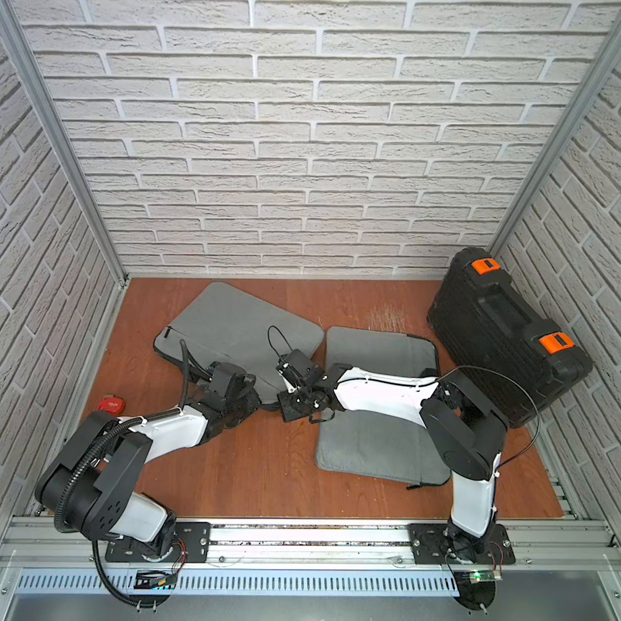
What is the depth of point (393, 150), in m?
0.948
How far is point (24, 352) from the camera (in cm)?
80.5
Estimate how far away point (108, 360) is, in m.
1.029
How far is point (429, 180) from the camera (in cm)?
101.0
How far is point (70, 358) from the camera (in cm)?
99.1
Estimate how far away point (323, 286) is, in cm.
121.7
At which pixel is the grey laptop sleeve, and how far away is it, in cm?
(398, 449), 84.6 cm
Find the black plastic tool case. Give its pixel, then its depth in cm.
(481, 321), 87.7 cm
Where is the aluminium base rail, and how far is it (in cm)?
(239, 544), 76.5 cm
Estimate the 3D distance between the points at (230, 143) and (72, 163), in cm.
39.8
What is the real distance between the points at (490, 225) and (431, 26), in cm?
58.7
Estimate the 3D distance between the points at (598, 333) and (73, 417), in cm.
124.7
